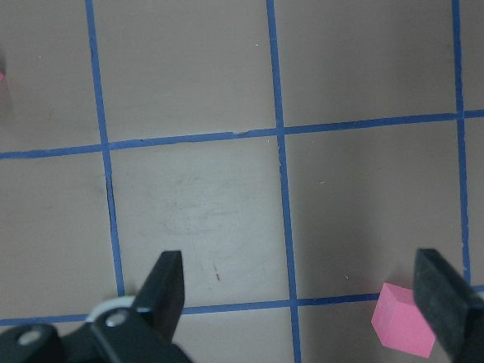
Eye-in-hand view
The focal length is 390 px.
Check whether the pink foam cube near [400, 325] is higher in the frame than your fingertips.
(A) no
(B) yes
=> A
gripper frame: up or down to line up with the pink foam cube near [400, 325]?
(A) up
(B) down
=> B
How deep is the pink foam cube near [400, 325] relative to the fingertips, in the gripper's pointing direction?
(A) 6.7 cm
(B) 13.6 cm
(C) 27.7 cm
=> C
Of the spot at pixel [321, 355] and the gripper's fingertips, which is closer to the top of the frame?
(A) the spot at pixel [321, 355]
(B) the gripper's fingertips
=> B
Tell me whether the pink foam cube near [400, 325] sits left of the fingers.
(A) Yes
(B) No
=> B
